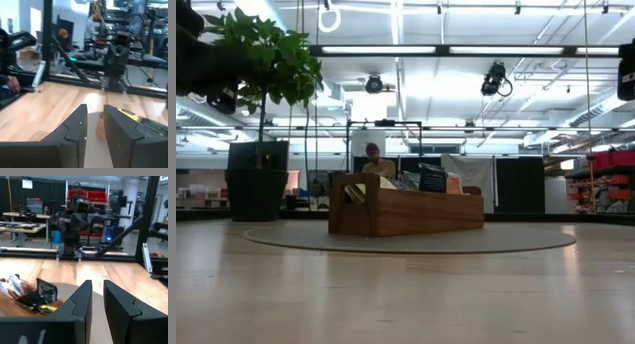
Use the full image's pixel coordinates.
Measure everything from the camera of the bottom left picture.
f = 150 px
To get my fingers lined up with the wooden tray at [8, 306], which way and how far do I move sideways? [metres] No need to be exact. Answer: Roughly 0.18 m to the left.
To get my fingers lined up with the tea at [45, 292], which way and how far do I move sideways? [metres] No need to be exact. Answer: Roughly 0.10 m to the left.
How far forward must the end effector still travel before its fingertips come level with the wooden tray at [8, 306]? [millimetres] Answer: Something like 182 mm.
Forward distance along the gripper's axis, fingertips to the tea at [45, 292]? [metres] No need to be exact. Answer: Estimated 0.21 m.
